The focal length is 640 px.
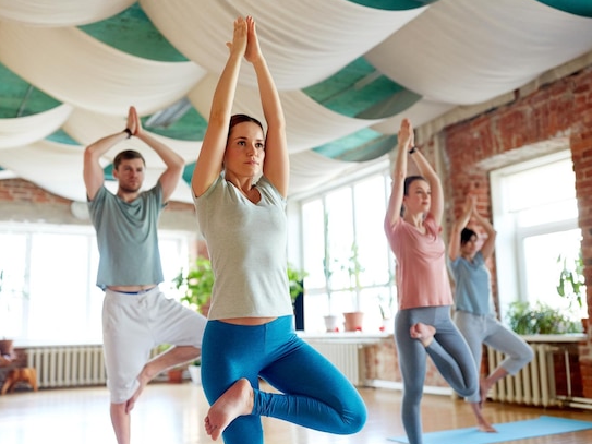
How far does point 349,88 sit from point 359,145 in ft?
5.34

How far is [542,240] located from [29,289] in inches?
279

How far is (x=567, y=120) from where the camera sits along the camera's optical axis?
5406mm

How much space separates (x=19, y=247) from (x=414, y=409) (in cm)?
797

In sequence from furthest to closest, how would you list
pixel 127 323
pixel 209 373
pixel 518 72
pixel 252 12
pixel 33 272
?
pixel 33 272 > pixel 518 72 > pixel 252 12 > pixel 127 323 > pixel 209 373

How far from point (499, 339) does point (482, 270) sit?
0.49 m

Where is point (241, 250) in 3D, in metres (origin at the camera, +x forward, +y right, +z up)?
(1.85, -0.16, -0.08)

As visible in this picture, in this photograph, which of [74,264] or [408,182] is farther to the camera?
[74,264]

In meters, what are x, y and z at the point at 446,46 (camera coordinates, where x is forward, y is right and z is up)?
(4.77, 1.11, 1.29)

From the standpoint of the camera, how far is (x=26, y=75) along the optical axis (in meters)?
5.27

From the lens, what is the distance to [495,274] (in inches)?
250

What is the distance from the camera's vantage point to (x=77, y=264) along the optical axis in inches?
386

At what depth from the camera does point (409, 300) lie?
3181 mm

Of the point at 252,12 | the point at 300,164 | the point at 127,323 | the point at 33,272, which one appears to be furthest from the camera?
the point at 33,272

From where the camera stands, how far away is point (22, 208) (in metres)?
9.42

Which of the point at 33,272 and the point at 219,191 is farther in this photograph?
the point at 33,272

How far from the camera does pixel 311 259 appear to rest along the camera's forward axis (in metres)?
10.1

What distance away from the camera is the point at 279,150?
2.08 metres

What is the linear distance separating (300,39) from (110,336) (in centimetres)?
223

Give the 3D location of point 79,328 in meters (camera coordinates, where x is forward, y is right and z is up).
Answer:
(9.68, -3.27, -1.61)

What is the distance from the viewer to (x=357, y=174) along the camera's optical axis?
881cm

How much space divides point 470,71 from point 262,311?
3.86 meters
